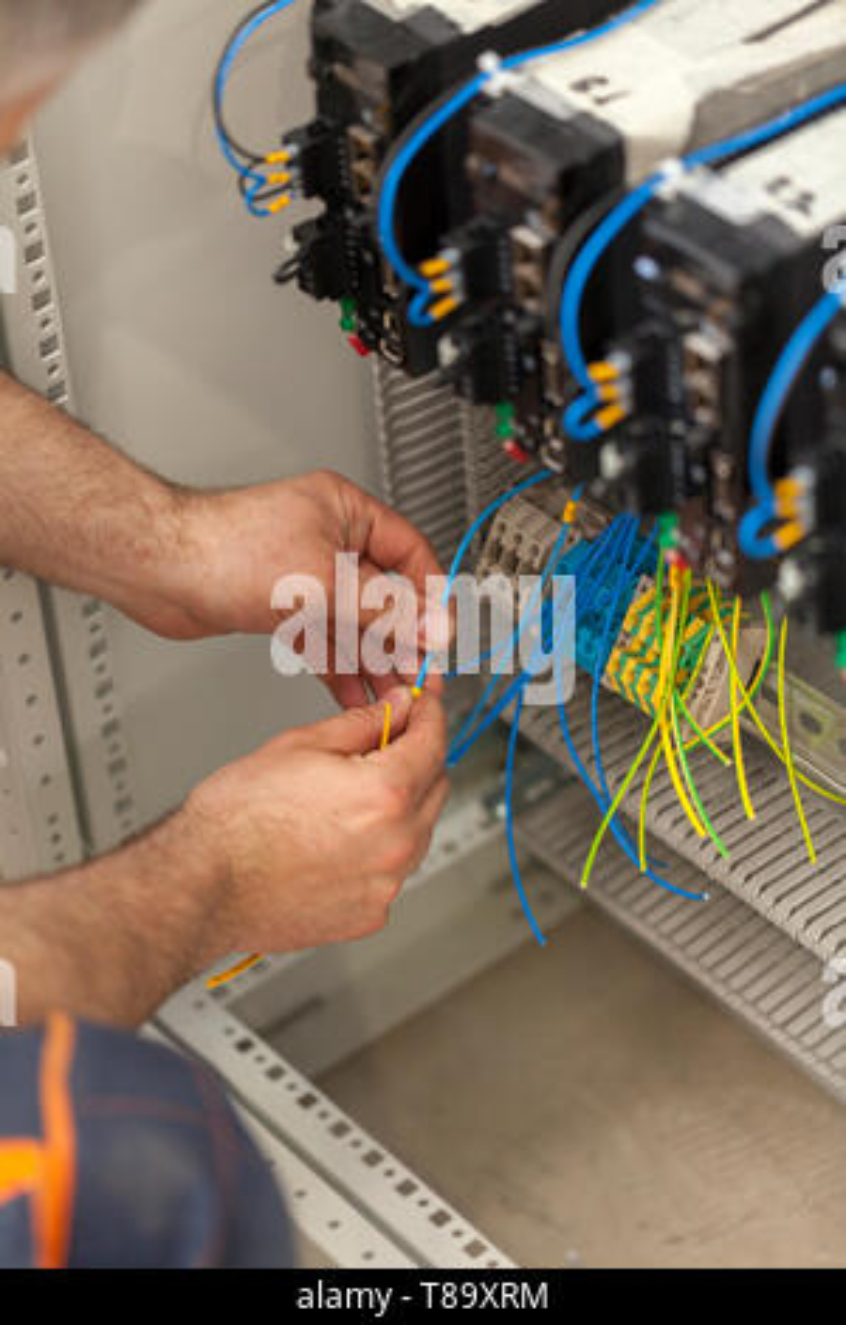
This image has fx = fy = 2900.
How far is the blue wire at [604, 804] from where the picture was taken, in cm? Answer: Looks like 165.6 centimeters.
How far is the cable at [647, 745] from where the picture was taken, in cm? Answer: Looks like 159.3 centimeters.
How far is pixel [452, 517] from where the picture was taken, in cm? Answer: Looks like 173.9 centimeters.
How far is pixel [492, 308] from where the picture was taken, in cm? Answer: Looks like 136.0 centimeters.
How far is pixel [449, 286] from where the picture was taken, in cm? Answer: Looks like 135.1 centimeters.
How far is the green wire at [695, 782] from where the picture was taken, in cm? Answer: Looks like 163.2 centimeters.
